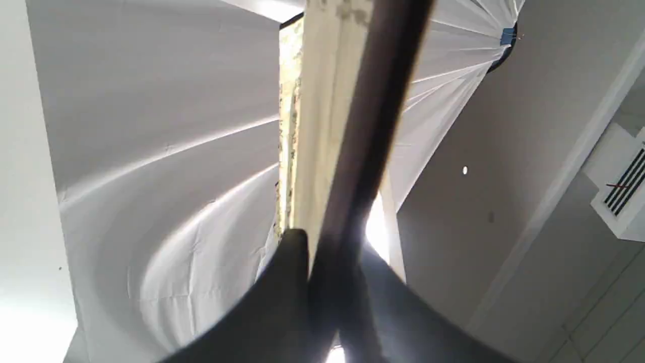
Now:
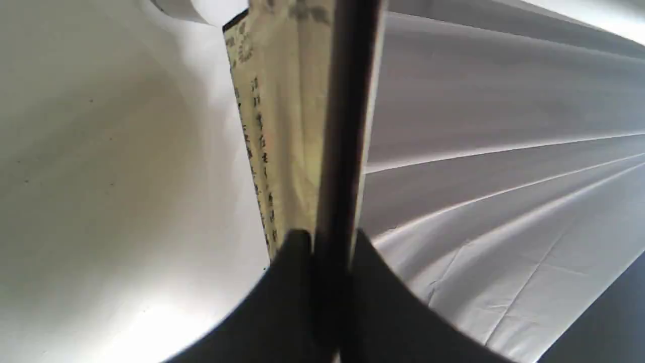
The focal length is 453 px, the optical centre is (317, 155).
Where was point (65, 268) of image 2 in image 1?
out of view
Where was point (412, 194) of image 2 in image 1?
[223, 166]
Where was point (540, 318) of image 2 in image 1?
hidden
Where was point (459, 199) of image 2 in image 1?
[267, 164]
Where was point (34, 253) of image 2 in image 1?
out of view
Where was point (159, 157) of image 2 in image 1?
out of view
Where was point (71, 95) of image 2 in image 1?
out of view
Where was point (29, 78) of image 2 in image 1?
out of view
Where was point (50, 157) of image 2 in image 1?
out of view
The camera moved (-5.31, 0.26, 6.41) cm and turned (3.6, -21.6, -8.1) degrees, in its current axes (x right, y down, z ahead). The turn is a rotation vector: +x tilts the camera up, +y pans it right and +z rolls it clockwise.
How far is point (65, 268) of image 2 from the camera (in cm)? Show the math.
Match in image 1: out of view, so can't triangulate
Depth by eye: about 28.0 cm
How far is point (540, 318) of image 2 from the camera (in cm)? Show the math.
Match in image 1: hidden, so can't triangulate
Depth by eye: about 191.4 cm
